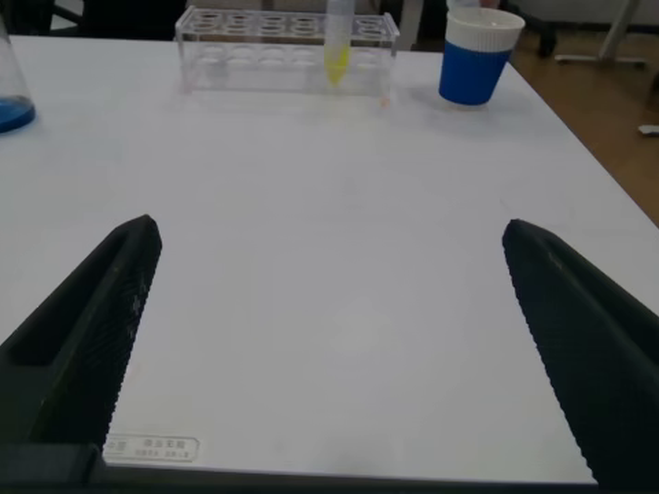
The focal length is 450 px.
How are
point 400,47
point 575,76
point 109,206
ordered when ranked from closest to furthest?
point 109,206, point 400,47, point 575,76

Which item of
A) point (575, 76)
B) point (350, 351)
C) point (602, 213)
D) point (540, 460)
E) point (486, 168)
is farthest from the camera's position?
point (575, 76)

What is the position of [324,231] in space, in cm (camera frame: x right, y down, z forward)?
(-0.4, -1.2, 34.9)

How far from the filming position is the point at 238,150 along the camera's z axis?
1.397 ft

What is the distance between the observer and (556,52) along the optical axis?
9.687 feet

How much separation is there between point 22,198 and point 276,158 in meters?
0.219

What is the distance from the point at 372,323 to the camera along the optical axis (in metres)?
0.287

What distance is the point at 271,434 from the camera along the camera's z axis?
22.7 cm

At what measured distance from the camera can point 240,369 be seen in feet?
0.830

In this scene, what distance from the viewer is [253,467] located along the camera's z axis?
0.701 ft

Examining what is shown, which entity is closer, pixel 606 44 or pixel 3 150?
pixel 3 150

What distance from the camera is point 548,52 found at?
9.348 ft

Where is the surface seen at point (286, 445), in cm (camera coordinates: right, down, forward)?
(-2.2, 10.1, 22.4)

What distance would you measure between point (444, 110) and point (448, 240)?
22.6 cm

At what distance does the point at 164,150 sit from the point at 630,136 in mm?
2331

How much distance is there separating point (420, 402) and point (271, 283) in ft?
0.403

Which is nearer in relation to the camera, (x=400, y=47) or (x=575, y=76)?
(x=400, y=47)

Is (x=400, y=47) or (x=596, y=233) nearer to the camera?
(x=596, y=233)

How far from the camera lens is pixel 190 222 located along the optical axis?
0.345 metres

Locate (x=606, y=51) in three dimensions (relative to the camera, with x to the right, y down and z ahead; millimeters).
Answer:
(1653, -1173, 2780)

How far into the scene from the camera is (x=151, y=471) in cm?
20.8

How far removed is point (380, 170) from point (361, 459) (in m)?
0.264

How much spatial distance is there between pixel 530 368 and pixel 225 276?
201 mm
